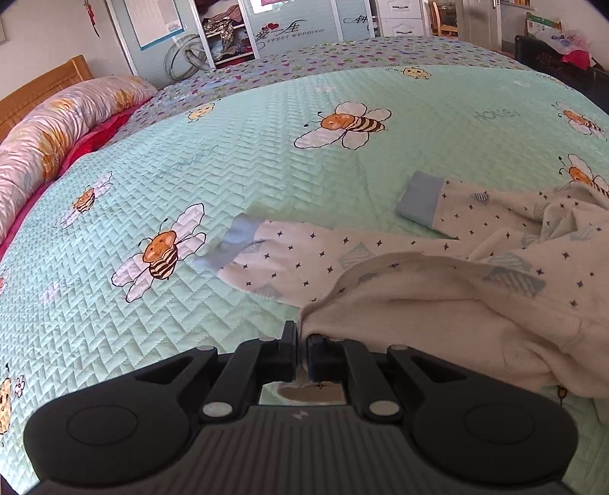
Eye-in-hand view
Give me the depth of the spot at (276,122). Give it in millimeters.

472 millimeters

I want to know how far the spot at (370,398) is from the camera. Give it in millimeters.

63 millimeters

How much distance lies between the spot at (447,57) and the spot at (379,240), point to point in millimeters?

962 millimeters

